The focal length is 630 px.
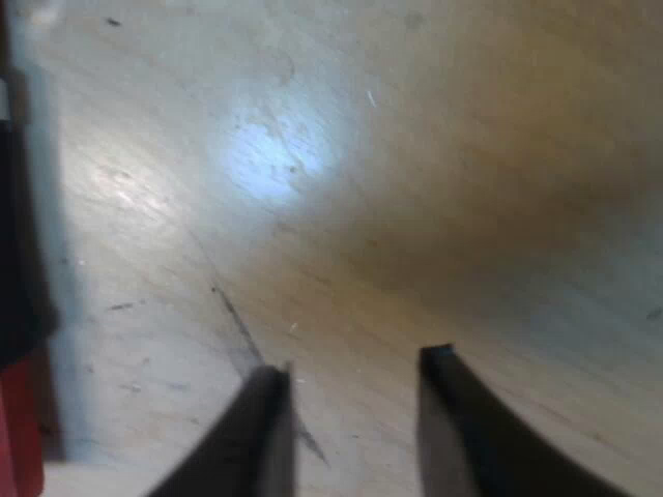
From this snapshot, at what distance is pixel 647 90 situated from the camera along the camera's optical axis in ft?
0.572

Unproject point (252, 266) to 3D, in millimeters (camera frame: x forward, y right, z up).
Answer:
(193, -27, -2)

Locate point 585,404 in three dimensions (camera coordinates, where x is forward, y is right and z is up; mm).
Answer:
(198, 76, -45)

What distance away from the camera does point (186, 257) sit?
0.634ft

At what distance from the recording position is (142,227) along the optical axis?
19.2 cm

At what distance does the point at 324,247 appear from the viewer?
190 millimetres

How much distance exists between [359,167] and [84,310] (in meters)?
0.097

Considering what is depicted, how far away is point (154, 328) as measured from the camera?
0.655ft

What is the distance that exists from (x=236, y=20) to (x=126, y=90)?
0.123 ft

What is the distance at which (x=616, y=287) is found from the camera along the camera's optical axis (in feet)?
0.618

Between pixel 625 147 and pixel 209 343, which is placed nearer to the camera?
pixel 625 147

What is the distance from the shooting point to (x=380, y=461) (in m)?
0.207

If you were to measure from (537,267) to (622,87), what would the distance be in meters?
0.055

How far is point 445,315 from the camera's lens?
0.635 feet

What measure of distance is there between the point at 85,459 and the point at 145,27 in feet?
0.458

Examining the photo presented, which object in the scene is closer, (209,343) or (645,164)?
(645,164)

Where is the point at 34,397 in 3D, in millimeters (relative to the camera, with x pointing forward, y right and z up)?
(208, -100, -45)

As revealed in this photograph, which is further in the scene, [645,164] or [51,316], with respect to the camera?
[51,316]

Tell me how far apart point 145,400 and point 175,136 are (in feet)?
0.281

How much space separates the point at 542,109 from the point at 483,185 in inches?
1.02

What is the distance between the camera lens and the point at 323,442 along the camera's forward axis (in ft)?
0.679
